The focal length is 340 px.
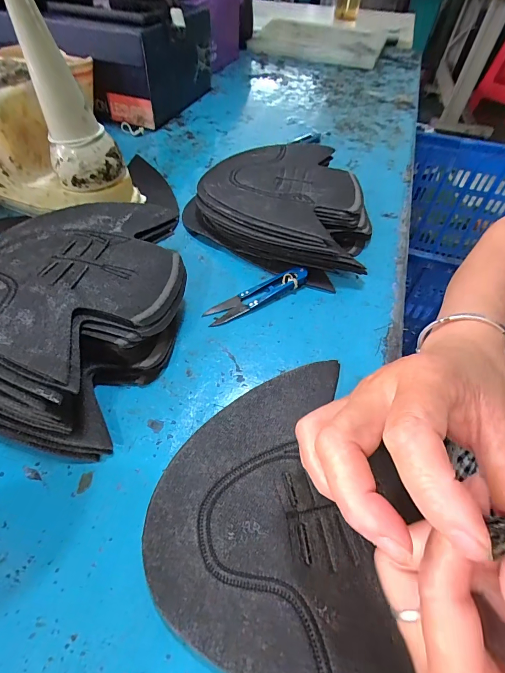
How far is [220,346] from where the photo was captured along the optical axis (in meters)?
0.289

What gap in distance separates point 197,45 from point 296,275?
0.474m

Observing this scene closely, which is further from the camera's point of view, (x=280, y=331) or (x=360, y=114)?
(x=360, y=114)

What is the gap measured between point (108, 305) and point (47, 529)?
143 mm

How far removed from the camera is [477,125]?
2.082 m

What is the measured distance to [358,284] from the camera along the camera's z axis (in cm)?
34.0

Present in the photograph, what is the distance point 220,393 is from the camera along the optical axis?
10.33 inches

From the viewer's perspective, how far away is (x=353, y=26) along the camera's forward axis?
0.864m

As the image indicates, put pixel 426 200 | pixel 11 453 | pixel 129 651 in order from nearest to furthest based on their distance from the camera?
pixel 129 651 < pixel 11 453 < pixel 426 200

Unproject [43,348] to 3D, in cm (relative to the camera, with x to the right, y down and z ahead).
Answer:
(-12.8, 0.8, 21.1)

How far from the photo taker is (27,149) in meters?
0.343

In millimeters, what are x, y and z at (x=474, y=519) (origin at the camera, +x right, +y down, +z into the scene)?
(70, 58, 108)

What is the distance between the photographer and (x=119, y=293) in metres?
0.254

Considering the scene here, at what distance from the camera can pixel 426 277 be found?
54.4 centimetres

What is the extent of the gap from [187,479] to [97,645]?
87mm

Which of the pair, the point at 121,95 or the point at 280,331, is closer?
the point at 280,331

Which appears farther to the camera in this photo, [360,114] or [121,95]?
[360,114]

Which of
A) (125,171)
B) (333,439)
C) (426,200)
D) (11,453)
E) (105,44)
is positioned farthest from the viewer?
(426,200)

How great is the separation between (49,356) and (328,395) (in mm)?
190

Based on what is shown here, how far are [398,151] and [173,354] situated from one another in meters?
0.463

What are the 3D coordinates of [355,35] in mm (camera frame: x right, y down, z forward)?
(243, -712, 812)

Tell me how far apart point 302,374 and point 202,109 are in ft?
1.747

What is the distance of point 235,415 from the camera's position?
0.800 ft
